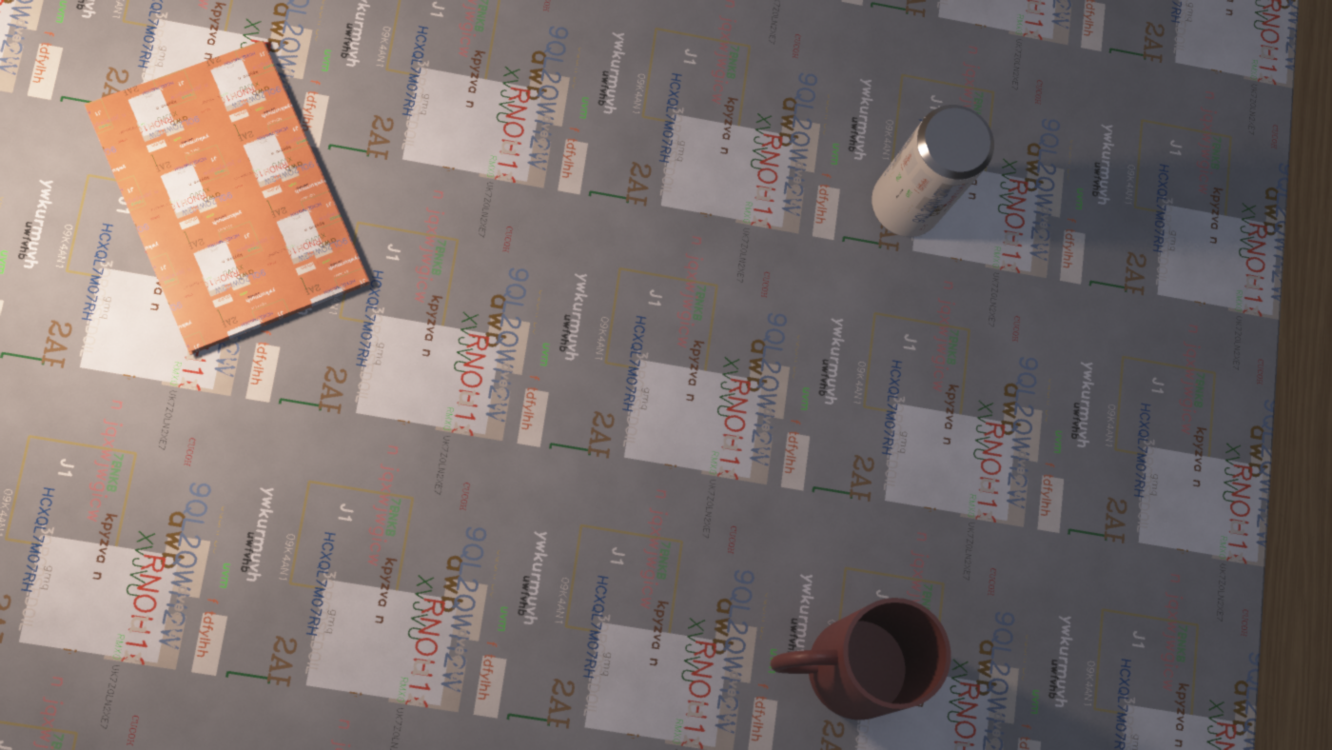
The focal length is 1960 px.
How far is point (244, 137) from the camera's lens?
1368 mm

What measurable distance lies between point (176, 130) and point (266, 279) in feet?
0.407

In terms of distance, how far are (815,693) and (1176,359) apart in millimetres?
368

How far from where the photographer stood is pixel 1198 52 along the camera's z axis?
4.924 ft

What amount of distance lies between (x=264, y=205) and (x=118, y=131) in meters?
0.113

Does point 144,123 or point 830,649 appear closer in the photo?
point 830,649

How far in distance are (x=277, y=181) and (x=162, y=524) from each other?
25.0cm

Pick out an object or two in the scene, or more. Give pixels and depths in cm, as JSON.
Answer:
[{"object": "book", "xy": [226, 196], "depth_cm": 135.7}]

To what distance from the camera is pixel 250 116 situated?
1.373 meters

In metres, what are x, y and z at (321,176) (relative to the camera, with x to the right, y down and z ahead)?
(-0.240, -0.138, 1.370)

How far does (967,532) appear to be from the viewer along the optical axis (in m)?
1.385

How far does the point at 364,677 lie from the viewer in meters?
1.302

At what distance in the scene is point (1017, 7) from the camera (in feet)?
4.882

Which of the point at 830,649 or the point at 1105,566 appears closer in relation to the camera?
the point at 830,649

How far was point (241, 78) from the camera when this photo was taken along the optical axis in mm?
1378

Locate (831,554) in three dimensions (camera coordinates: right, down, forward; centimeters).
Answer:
(11.5, 12.5, 136.7)

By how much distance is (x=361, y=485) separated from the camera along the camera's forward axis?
1332 mm
